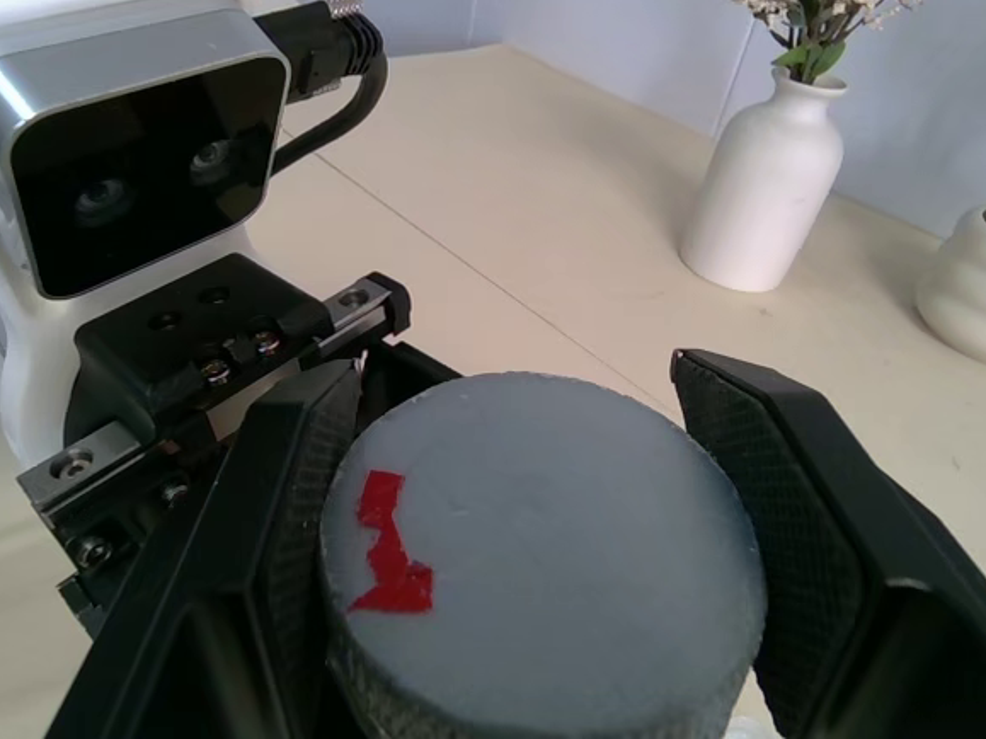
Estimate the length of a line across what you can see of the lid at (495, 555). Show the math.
Real size ~ 4.6 cm
Opposite edges: (319, 555), (758, 555)
Size in pixels = 758 - 319 = 439 px
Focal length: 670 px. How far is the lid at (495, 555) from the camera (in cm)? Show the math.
Distance from the camera = focal length * real size / size in pixels = 670 * 4.6 / 439 = 7.0 cm
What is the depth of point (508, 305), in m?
0.408
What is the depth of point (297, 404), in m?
0.079
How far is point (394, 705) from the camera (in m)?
0.061
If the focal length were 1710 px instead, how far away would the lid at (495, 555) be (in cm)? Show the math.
Distance from the camera = focal length * real size / size in pixels = 1710 * 4.6 / 439 = 17.9 cm
